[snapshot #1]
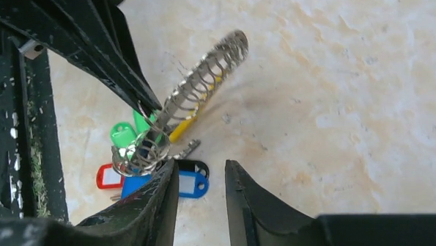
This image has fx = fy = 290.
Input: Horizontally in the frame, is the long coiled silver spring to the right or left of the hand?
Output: Left.
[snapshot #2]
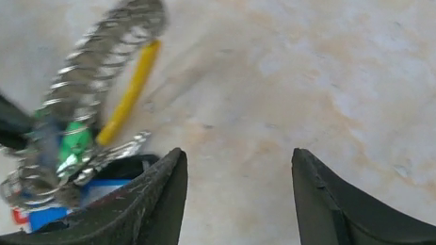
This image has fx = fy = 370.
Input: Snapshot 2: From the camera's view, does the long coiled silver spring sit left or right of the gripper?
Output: Left.
